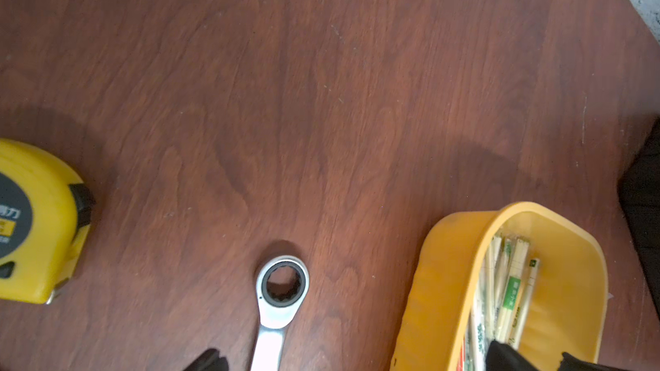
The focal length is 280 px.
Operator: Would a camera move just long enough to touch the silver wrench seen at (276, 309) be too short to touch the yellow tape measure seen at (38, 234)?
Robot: No.
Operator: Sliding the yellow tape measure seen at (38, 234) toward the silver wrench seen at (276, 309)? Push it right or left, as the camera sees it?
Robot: Right.
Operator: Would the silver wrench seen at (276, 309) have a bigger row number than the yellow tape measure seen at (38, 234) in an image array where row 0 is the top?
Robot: Yes.
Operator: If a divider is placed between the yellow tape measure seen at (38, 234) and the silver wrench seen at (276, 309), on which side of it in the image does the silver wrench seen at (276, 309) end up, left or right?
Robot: Right.
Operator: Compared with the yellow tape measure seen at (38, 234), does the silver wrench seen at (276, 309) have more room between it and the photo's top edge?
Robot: Yes.
